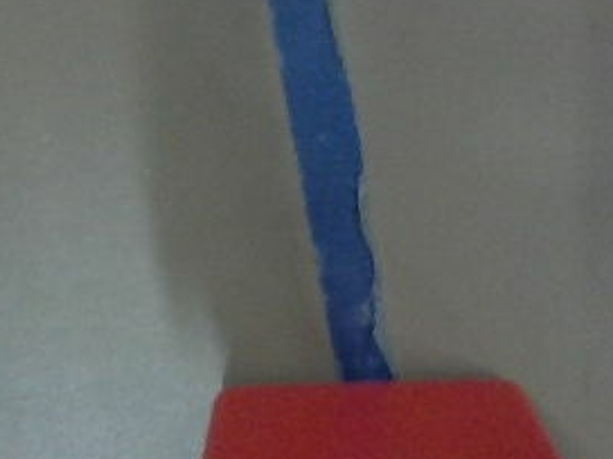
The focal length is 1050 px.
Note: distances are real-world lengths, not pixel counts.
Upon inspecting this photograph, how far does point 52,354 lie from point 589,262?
0.09 meters

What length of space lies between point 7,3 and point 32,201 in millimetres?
30

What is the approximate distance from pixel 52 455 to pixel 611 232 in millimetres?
98

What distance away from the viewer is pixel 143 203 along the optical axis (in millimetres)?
162

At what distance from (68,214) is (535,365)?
0.255 feet

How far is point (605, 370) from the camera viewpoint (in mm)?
168

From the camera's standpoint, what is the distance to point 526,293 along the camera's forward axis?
0.542 feet

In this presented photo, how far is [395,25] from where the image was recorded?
0.15 meters

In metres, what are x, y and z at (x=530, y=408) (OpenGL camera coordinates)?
(0.034, -0.027, -0.159)

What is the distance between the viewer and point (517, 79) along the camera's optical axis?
0.515 ft

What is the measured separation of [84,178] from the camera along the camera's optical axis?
0.16 metres

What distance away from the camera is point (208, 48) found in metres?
0.16

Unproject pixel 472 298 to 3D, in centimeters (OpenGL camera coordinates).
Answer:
(2.6, -1.1, -16.5)

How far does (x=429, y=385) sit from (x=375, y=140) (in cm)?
4.1

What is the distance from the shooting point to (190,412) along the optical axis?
0.561 feet

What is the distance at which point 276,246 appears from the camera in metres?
0.16

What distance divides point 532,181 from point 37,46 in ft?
0.25

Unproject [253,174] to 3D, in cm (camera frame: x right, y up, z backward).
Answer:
(-0.8, 0.8, -16.1)
